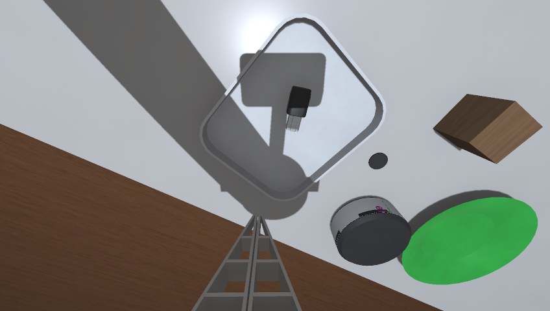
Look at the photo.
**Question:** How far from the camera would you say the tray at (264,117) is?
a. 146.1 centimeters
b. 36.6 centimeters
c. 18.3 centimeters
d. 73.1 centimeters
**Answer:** c

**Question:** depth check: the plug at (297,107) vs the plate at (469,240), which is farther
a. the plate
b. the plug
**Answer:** a

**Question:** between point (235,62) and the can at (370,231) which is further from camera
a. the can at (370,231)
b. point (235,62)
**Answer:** a

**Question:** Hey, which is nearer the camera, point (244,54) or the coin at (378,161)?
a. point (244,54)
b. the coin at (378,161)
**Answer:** a

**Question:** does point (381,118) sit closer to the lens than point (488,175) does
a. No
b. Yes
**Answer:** b

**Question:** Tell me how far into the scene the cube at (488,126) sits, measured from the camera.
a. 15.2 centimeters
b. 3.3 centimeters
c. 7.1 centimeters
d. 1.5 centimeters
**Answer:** a

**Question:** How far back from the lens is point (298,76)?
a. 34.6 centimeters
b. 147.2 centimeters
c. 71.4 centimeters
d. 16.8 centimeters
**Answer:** d

